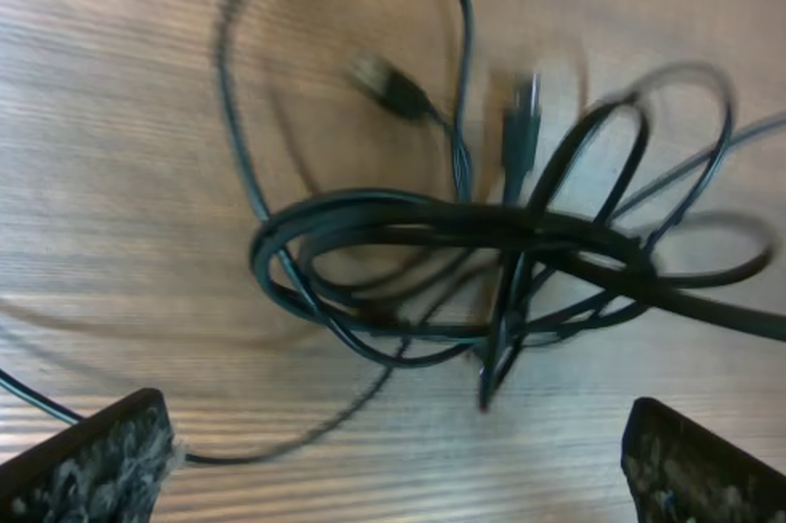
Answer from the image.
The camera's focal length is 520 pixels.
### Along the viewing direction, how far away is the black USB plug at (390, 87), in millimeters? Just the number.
196

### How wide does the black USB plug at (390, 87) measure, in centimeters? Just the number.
1.4

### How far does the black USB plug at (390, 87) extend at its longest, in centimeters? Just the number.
3.5

